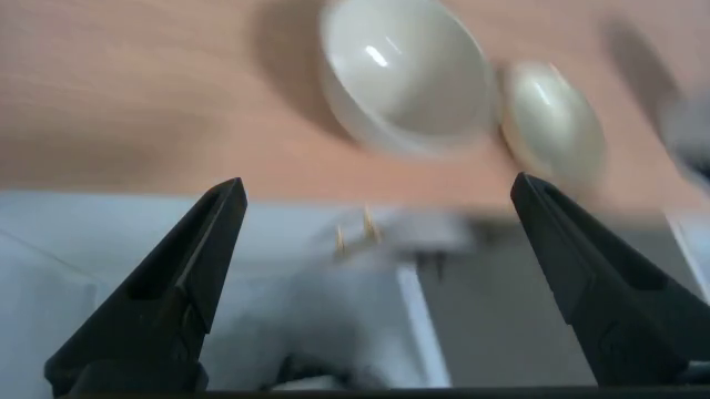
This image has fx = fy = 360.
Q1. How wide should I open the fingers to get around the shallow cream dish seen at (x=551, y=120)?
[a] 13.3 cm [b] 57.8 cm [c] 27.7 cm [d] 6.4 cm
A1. [a]

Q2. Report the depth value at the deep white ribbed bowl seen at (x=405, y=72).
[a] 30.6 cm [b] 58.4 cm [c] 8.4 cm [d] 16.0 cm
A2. [a]

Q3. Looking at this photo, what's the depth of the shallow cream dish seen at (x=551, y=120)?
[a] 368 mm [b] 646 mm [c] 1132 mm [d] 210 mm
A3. [a]

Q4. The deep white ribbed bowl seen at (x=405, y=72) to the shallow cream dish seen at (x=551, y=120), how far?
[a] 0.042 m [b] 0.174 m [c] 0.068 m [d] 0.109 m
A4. [b]

